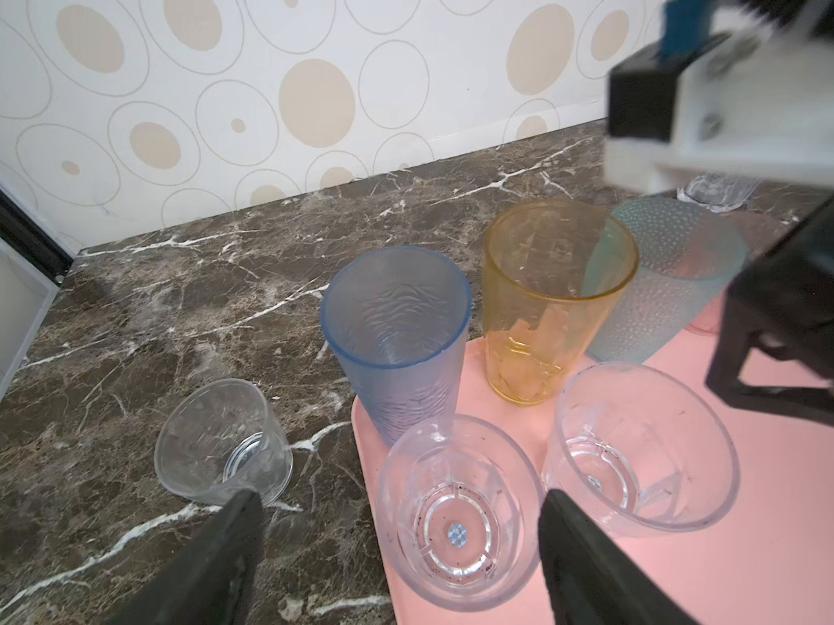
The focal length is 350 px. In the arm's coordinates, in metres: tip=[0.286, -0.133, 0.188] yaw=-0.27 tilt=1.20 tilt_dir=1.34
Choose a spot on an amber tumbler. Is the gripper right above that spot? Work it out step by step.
Amber tumbler: at (561, 259)
Spot straight below the gripper: (416, 572)
Error right in the picture ≈ 0.108 m
Error up in the picture ≈ 0.162 m
Picture right, in the arm's axes = (cos(yaw), sin(yaw)) = (cos(-0.27), sin(-0.27)) = (0.964, -0.267)
Picture up, in the arm's axes = (-sin(yaw), cos(yaw)) = (0.267, 0.964)
Move = error right * picture right + error up * picture up = 0.108 * (0.964, -0.267) + 0.162 * (0.267, 0.964) = (0.147, 0.127) m
New position = tip + move = (0.286, -0.133) + (0.147, 0.127) = (0.433, -0.006) m
Length of the move = sqrt(0.147^2 + 0.127^2) = 0.194 m
Lined up (within 0.02 m)? 0.194 >= 0.02, so no
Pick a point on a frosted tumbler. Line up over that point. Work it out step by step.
Frosted tumbler: at (693, 248)
Spot straight below the gripper: (416, 572)
Error right in the picture ≈ 0.205 m
Error up in the picture ≈ 0.172 m
Picture right, in the arm's axes = (cos(yaw), sin(yaw)) = (cos(-0.27), sin(-0.27)) = (0.964, -0.267)
Picture up, in the arm's axes = (-sin(yaw), cos(yaw)) = (0.267, 0.964)
Move = error right * picture right + error up * picture up = 0.205 * (0.964, -0.267) + 0.172 * (0.267, 0.964) = (0.244, 0.111) m
New position = tip + move = (0.286, -0.133) + (0.244, 0.111) = (0.530, -0.022) m
Length of the move = sqrt(0.244^2 + 0.111^2) = 0.268 m
Lined up before moving (within 0.02 m)? 0.268 >= 0.02, so no
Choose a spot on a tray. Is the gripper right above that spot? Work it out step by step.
Tray: at (800, 558)
Spot straight below the gripper: (416, 572)
Error right in the picture ≈ 0.231 m
Error up in the picture ≈ 0.011 m
Picture right, in the arm's axes = (cos(yaw), sin(yaw)) = (cos(-0.27), sin(-0.27)) = (0.964, -0.267)
Picture up, in the arm's axes = (-sin(yaw), cos(yaw)) = (0.267, 0.964)
Move = error right * picture right + error up * picture up = 0.231 * (0.964, -0.267) + 0.011 * (0.267, 0.964) = (0.226, -0.051) m
New position = tip + move = (0.286, -0.133) + (0.226, -0.051) = (0.512, -0.184) m
Length of the move = sqrt(0.226^2 + (-0.051)^2) = 0.232 m
Lined up (within 0.02 m)? 0.232 >= 0.02, so no
